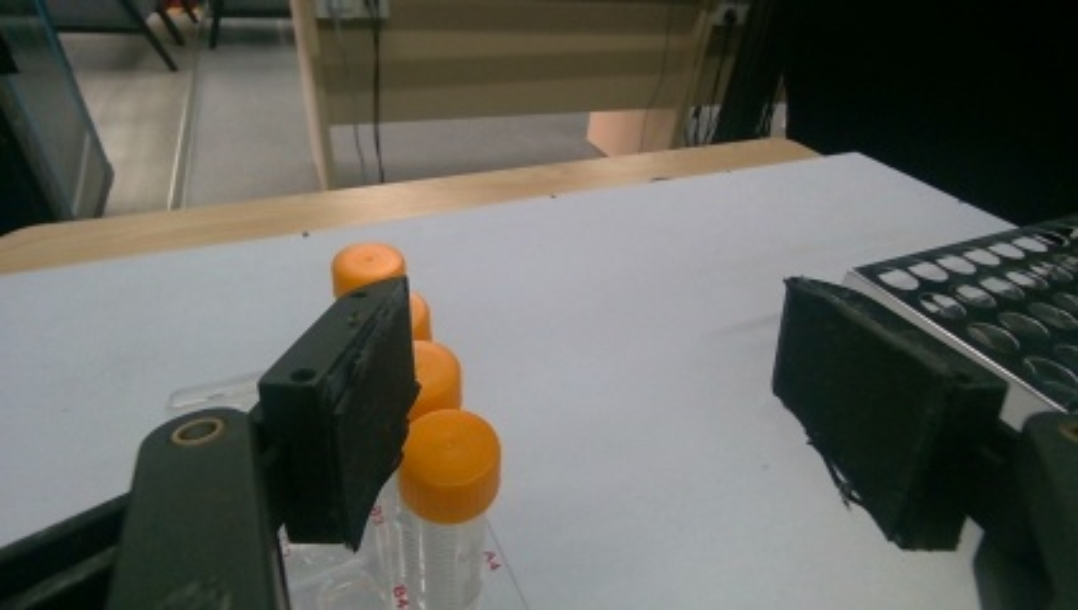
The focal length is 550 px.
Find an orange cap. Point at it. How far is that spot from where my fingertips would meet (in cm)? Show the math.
Where the fingertips would meet: pixel (587, 314), depth ≈ 11.2 cm
Orange cap: pixel (451, 466), depth ≈ 10.6 cm
Ahead = object depth − fingertip depth = 10.6 − 11.2 = -0.6 cm
Right of the fingertips ≈ -2.7 cm
Down from the fingertips ≈ 2.9 cm
Straight-line distance = √(ahead² + right² + down²) = √((-0.6)² + (-2.7)² + 2.9²) = 4.0 cm
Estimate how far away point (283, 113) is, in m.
2.443
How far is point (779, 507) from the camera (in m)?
0.248
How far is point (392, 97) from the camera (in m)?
1.469
